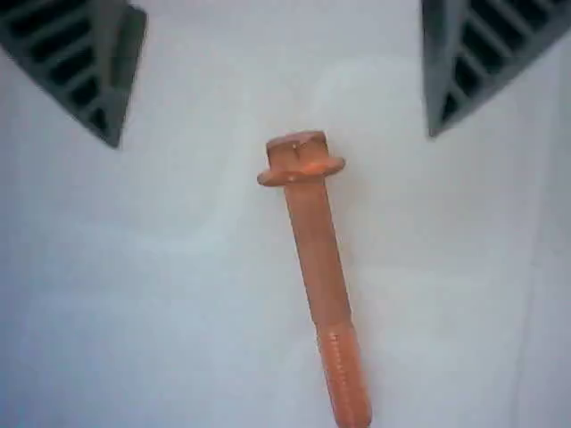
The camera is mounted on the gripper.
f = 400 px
Camera-to-point (99,209) range? A rough figure will do. Tell me briefly.
Answer:
Depth: 20 cm.
If I drew a straight line from point (99,209) to point (28,396), how long would it be? A rough figure will do. Tell me briefly.
Answer:
Roughly 9 cm.
Quick one: depth of point (194,339)? A rough figure will do. Tell me briefly.
Answer:
I'd say 20 cm.
Taking depth into account, what's the distance between point (176,197) and point (421,283)? A rough figure will do. Tell me briefly.
Answer:
Around 13 cm.
Measure how far point (49,205) and point (194,339) are from each other. A rough figure will do. Tell me briefly.
Answer:
Estimated: 10 cm.
please estimate depth for point (176,197)
A rough figure will do. Tell me briefly.
Answer:
21 cm, roughly.
